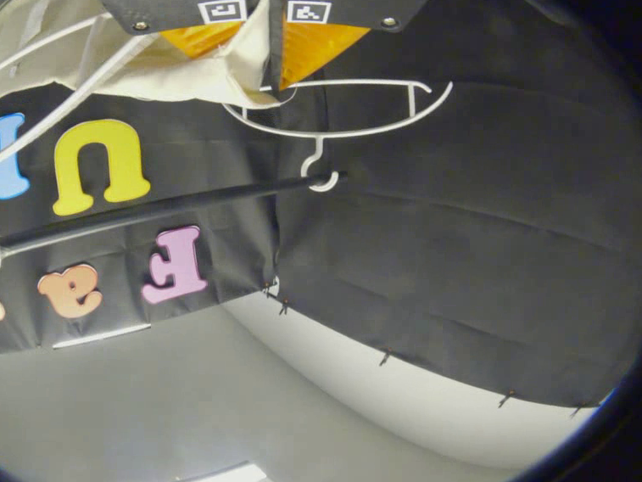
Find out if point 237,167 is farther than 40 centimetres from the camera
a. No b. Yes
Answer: b
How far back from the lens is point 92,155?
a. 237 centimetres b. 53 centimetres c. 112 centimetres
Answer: b
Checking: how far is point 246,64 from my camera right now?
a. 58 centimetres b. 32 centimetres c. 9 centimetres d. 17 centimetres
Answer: c
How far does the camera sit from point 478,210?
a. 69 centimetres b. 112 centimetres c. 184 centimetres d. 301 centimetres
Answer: a
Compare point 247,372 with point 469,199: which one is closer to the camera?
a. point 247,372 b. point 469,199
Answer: b
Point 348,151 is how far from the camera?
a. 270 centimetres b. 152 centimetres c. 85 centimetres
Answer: c
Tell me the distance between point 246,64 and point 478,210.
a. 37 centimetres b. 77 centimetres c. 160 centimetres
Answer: b
